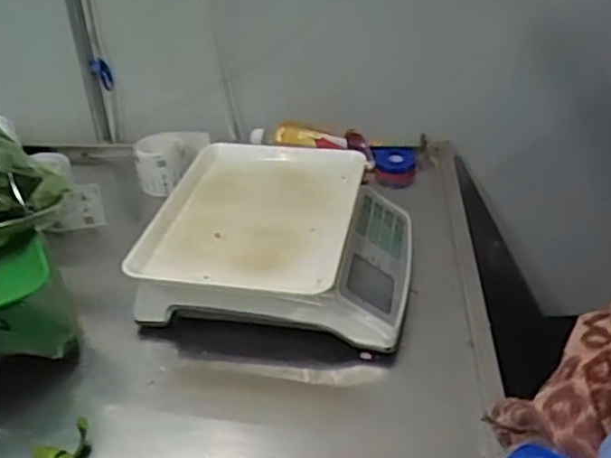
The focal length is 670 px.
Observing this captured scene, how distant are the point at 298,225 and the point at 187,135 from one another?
0.993 ft

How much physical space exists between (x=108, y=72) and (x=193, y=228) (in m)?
0.42

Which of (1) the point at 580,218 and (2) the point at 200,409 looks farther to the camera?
(1) the point at 580,218

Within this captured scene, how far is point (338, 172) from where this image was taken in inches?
31.89

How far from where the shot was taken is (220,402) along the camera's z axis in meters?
0.66

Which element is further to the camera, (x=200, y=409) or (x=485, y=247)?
(x=485, y=247)

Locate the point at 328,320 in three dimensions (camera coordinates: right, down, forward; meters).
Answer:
(0.023, 0.091, 0.670)

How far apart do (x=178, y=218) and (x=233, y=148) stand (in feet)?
0.52

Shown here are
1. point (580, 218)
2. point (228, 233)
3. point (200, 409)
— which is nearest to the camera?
point (200, 409)

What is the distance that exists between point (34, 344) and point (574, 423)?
512 millimetres

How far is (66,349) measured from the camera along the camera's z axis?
2.217 feet

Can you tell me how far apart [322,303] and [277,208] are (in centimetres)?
15.0

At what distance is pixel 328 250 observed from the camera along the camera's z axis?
2.258 ft

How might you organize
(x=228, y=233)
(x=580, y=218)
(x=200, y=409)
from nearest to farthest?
(x=200, y=409), (x=228, y=233), (x=580, y=218)

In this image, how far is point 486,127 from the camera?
0.96 metres

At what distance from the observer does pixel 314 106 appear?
1.18 meters

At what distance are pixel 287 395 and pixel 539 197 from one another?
1.756 ft

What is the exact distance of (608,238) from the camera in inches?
40.70

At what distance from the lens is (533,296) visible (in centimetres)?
106.9

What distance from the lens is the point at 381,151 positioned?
980 mm

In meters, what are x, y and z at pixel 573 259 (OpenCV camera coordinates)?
(0.419, 0.048, 1.052)

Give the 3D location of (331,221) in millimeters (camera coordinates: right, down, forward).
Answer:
(28, -8, 730)
